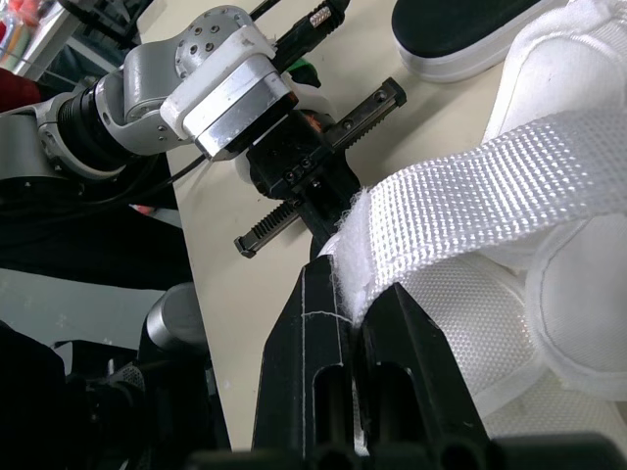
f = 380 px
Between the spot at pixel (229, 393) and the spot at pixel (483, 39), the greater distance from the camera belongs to the spot at pixel (229, 393).
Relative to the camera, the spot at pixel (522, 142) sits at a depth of 0.068 m.
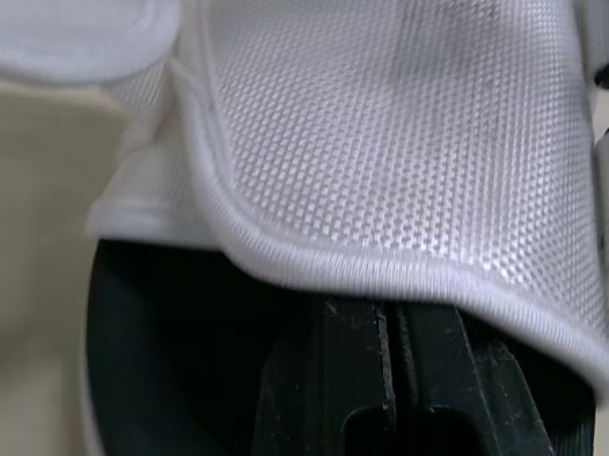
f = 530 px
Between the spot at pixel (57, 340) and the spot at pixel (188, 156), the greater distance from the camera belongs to the spot at pixel (57, 340).
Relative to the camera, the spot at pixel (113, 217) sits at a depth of 0.097 m.
